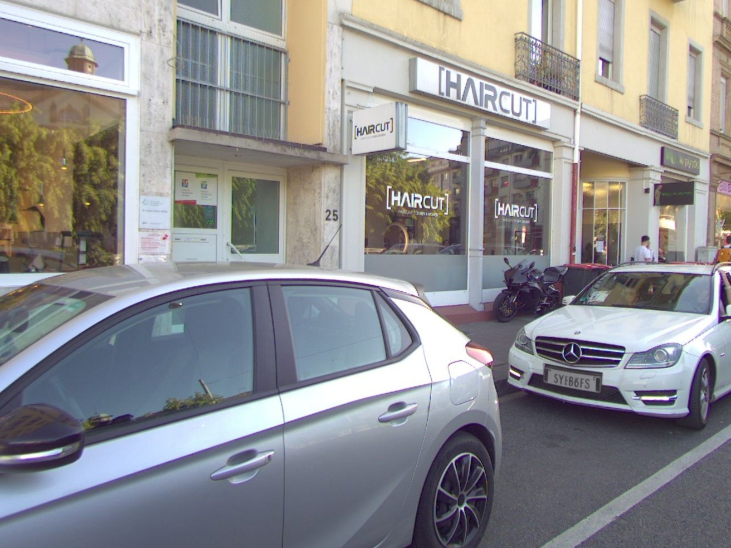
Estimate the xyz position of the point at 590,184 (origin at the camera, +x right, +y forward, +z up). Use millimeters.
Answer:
(7220, 17910, 2805)

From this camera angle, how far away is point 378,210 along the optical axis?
15436 millimetres

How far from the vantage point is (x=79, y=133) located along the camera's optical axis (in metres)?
7.83

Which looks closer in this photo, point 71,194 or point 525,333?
point 525,333

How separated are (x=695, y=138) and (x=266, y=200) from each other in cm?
1469

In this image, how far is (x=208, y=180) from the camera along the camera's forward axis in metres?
7.42

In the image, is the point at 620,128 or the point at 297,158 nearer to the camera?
the point at 297,158

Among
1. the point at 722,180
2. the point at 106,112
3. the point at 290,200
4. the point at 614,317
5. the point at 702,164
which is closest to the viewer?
the point at 614,317

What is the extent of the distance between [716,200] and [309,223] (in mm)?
16409

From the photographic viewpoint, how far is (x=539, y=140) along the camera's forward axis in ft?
38.2

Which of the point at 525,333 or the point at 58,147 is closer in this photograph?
the point at 525,333

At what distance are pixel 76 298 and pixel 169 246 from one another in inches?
217

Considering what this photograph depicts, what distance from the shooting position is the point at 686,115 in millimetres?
16598

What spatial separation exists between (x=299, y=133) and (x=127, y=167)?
2.73 m

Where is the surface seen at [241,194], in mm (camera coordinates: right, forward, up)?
(-2135, 9377, 1317)

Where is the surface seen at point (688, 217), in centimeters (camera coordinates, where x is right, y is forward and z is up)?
(1032, 1788, 175)

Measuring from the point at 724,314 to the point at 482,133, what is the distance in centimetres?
557

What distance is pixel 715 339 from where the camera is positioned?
5.21m

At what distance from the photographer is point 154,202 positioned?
607 centimetres

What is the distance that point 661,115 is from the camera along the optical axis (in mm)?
15072

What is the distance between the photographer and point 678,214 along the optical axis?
18094 mm

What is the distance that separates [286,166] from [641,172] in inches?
451

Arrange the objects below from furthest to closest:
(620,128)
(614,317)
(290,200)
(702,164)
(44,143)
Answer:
(702,164), (620,128), (44,143), (290,200), (614,317)
